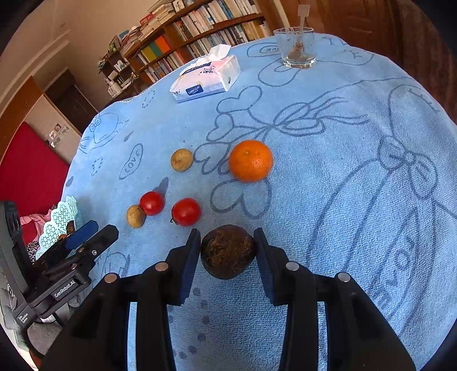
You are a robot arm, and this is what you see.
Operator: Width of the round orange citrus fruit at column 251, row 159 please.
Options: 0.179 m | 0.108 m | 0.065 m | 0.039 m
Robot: 0.039 m
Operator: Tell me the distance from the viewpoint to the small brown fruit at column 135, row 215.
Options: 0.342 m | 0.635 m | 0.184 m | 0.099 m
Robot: 0.184 m
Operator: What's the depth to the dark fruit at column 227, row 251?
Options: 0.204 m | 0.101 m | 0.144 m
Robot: 0.101 m
